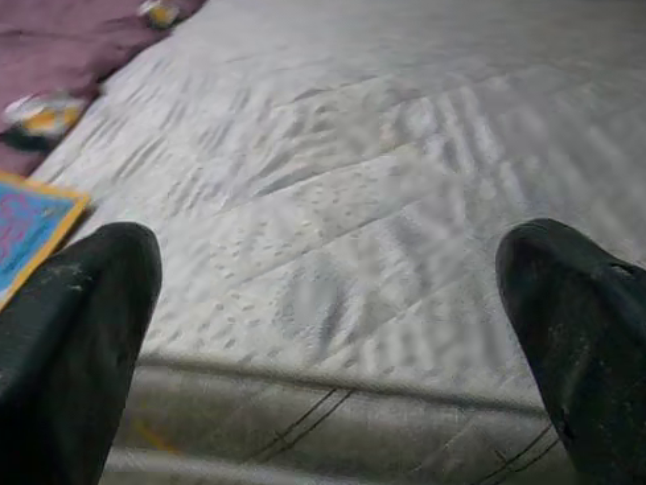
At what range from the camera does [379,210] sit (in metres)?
0.524

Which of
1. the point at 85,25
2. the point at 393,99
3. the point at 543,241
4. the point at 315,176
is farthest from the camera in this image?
the point at 85,25

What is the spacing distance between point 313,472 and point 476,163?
0.391 m

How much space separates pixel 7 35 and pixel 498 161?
0.773m

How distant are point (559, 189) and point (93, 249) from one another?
1.891 ft

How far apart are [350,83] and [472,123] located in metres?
0.196

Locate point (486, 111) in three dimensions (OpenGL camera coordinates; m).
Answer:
(0.223, 0.179, -0.737)

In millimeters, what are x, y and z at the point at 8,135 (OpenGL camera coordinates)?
(-348, 118, -572)

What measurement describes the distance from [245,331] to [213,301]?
0.039 metres

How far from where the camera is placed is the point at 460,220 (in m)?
0.518

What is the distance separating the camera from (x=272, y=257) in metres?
0.458

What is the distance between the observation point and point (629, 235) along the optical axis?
51.6 centimetres

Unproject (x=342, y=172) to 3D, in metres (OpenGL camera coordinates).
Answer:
(0.021, 0.075, -0.581)

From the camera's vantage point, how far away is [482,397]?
36.0 centimetres

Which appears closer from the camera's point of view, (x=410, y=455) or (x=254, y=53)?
(x=410, y=455)

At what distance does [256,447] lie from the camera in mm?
362

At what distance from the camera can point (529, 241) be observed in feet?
0.303

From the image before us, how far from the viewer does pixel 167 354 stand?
0.370 meters

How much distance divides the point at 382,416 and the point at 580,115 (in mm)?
582

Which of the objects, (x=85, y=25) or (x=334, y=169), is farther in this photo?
(x=85, y=25)

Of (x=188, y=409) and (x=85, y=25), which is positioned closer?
(x=188, y=409)

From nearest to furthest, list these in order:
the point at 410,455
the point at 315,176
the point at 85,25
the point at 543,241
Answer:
the point at 543,241 < the point at 410,455 < the point at 315,176 < the point at 85,25

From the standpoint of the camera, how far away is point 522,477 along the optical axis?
35.9cm
